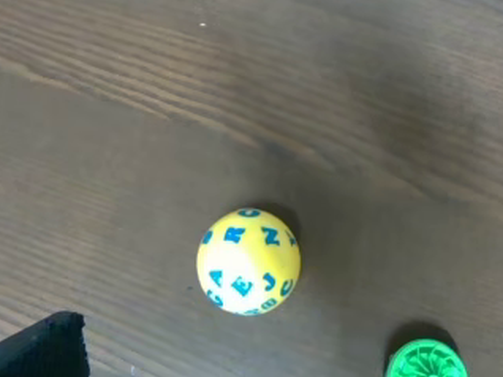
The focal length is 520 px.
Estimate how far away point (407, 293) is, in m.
0.364
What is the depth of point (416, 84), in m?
0.432
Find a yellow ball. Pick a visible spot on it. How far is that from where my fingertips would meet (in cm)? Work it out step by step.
Where the fingertips would meet: at (319, 341), depth ≈ 9.5 cm
Yellow ball: at (249, 252), depth ≈ 30.5 cm
Forward = object depth − fingertip depth = 30.5 − 9.5 = 21.0 cm
Right of the fingertips ≈ -4.4 cm
Down from the fingertips ≈ 2.2 cm
Total distance = √(forward² + right² + down²) = √(21.0² + (-4.4)² + 2.2²) = 21.6 cm
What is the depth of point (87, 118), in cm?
40.2
